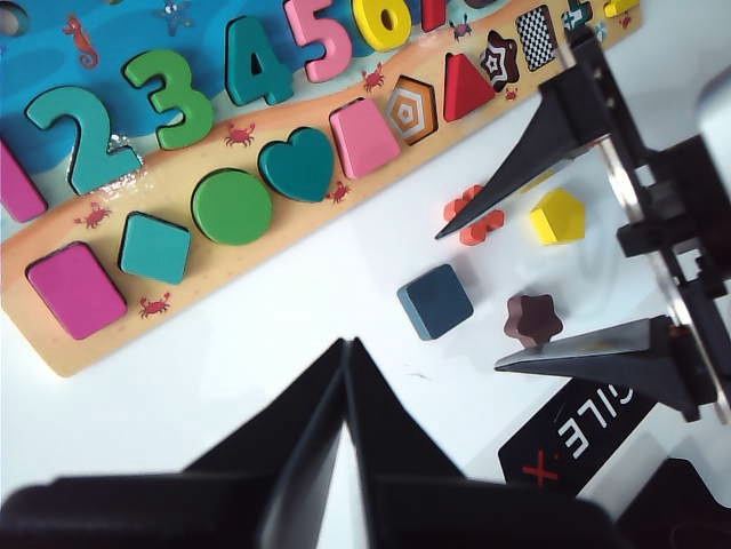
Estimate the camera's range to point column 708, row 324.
199 mm
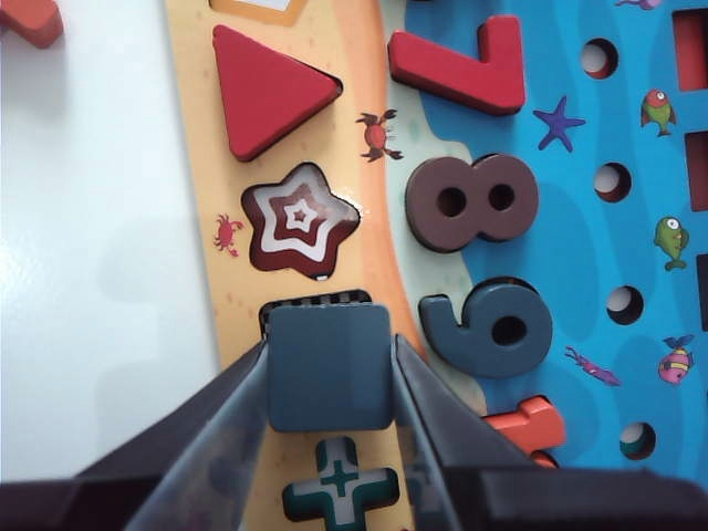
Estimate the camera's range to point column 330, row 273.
150 mm
